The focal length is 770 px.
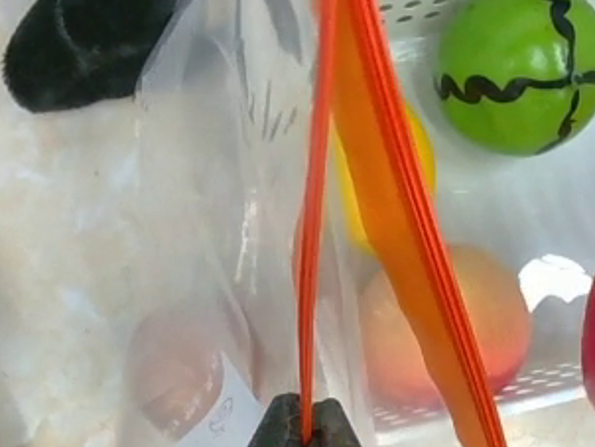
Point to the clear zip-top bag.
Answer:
(199, 221)

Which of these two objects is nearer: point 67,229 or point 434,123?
point 67,229

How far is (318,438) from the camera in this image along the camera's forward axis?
11.7 cm

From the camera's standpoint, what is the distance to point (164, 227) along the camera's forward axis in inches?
15.49

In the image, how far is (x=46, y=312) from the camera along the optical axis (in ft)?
1.26

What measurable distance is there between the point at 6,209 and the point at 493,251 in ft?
0.83

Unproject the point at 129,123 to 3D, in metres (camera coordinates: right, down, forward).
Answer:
(-0.087, -0.051, 0.407)

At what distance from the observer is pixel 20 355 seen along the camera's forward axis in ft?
1.24

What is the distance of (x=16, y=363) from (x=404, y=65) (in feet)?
0.84

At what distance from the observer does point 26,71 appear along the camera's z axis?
0.36m

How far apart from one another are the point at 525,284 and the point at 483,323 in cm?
9.7

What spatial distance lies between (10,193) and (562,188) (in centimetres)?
29.3

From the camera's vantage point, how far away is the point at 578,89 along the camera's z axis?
355 millimetres

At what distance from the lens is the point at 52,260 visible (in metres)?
0.39

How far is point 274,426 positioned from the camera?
12.2cm

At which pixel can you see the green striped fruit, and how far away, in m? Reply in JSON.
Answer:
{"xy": [523, 38], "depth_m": 0.357}

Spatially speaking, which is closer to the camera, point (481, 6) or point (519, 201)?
point (481, 6)

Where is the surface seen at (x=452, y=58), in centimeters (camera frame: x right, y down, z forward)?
(7.5, -7.9, 38.5)
